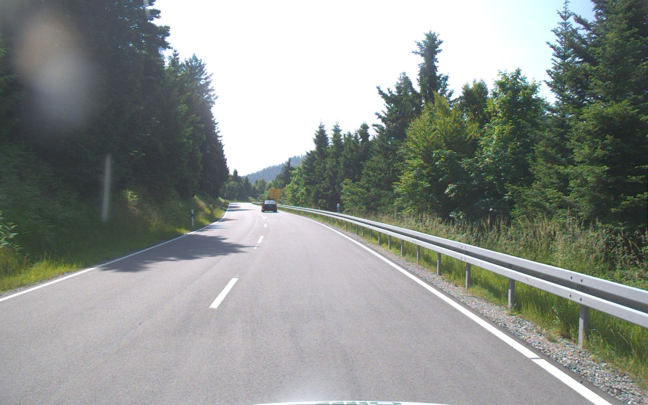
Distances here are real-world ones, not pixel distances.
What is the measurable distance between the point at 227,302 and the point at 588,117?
40.7ft

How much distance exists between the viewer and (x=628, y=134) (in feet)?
50.3

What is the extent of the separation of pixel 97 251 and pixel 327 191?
6050 centimetres

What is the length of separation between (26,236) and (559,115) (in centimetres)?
1876

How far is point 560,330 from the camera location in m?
6.36

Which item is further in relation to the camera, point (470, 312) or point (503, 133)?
point (503, 133)

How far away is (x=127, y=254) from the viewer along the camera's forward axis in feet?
54.9

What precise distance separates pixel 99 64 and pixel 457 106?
1991cm

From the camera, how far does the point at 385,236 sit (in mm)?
19372

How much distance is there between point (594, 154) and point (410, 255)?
5824mm

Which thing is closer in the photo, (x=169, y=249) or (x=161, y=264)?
(x=161, y=264)

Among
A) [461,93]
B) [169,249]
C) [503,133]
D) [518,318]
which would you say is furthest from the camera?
[461,93]

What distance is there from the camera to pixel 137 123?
27700 millimetres

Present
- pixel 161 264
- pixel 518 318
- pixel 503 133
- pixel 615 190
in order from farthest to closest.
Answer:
pixel 503 133 → pixel 615 190 → pixel 161 264 → pixel 518 318

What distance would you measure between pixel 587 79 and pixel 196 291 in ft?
54.4

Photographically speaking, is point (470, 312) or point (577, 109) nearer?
point (470, 312)

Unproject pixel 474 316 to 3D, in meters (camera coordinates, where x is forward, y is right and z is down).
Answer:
(7.62, 2.03, 1.56)

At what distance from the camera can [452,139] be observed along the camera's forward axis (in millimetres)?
31719

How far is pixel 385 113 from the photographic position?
50.1 metres

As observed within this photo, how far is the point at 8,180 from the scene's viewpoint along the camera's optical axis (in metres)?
17.3

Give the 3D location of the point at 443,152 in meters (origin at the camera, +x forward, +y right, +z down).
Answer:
(29.38, 6.16, -2.40)

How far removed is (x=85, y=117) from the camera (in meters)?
22.5

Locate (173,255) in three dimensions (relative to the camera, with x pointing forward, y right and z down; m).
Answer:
(15.80, -4.52, 1.55)
